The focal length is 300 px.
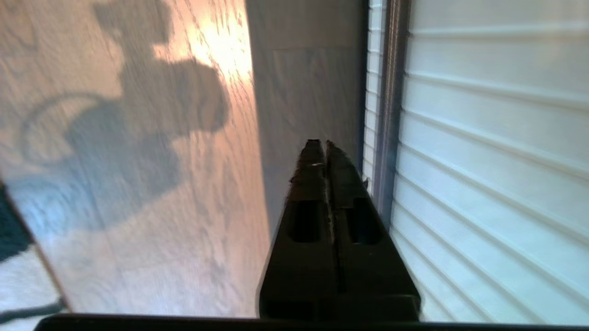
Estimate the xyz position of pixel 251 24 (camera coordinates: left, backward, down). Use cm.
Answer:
(5.8, -37.6, -18.1)

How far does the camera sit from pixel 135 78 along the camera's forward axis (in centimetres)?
36.3

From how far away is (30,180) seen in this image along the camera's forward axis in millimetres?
372

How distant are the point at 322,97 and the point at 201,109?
0.570 ft

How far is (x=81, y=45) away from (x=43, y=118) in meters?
0.101

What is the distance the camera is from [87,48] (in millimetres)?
338

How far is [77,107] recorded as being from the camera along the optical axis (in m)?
0.358

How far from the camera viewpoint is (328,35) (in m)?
0.408

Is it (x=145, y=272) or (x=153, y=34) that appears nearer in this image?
(x=153, y=34)

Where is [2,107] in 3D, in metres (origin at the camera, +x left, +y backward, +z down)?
(0.336, -0.336, -0.068)

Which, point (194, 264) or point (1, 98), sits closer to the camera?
point (1, 98)

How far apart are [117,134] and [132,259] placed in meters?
0.201

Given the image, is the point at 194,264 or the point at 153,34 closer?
the point at 153,34

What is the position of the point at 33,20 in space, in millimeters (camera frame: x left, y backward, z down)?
(282, -315, -157)

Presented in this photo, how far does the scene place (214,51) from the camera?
0.376 meters

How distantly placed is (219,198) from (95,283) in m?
0.232

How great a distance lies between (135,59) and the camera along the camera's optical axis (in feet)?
1.165

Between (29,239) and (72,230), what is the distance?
5.1 centimetres

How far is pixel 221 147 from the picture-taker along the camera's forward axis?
1.406ft

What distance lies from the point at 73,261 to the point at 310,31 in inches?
18.61

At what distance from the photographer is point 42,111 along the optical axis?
1.145ft
